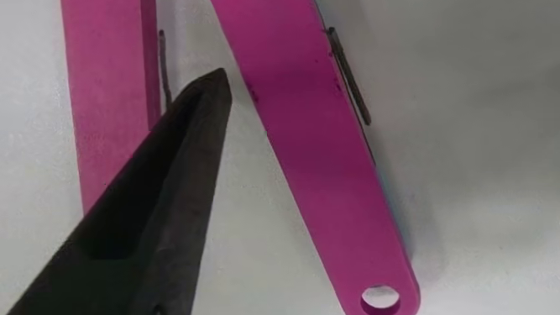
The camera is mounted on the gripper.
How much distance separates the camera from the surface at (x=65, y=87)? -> 139 mm.
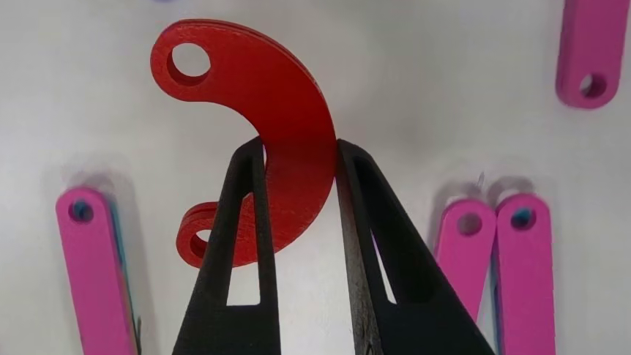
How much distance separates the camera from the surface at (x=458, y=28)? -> 173 mm.
